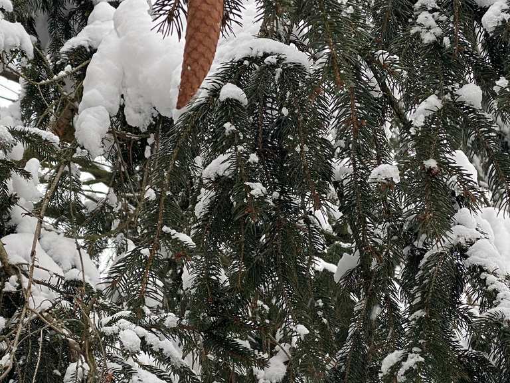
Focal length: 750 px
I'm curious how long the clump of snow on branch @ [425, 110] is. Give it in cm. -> Approximately 3.8 centimeters.
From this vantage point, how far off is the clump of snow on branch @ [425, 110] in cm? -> Approximately 79.4 centimeters.
